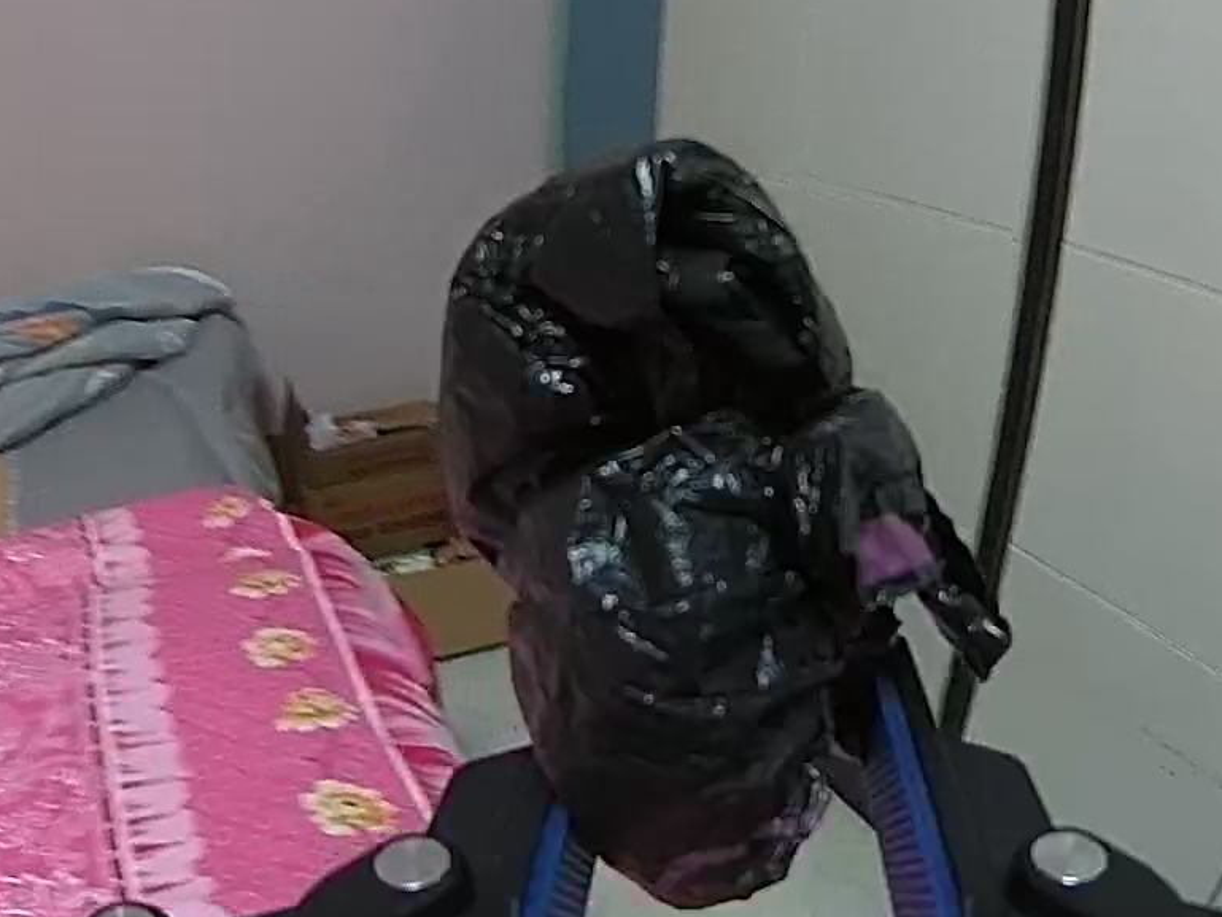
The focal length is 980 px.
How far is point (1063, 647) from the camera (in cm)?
93.5
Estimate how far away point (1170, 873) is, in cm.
83.9
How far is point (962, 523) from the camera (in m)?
1.04
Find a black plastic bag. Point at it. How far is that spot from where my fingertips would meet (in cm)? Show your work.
Where the fingertips would meet: pixel (731, 691), depth ≈ 13.1 cm
Black plastic bag: pixel (701, 520), depth ≈ 8.7 cm
Forward = object depth - fingertip depth = 8.7 - 13.1 = -4.4 cm
Right of the fingertips ≈ -0.3 cm
Down from the fingertips ≈ -2.7 cm
Distance = sqrt(forward^2 + right^2 + down^2) = sqrt((-4.4)^2 + (-0.3)^2 + (-2.7)^2) = 5.2 cm
